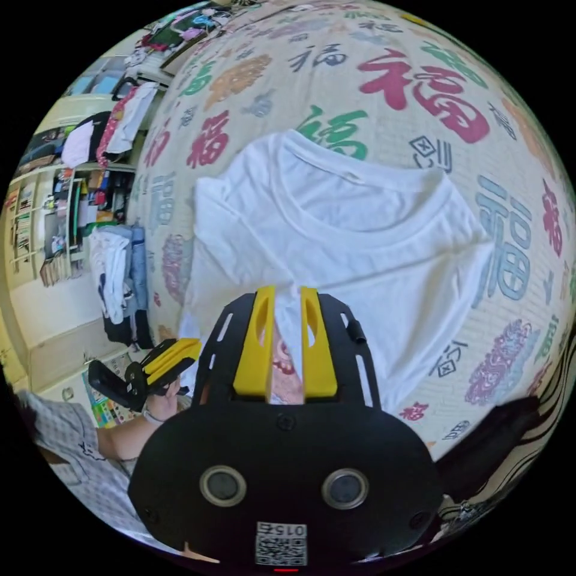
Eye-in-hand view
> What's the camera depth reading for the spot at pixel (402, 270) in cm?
15.5cm.
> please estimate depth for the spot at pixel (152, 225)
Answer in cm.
34.7cm.
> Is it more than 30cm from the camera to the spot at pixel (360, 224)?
No.
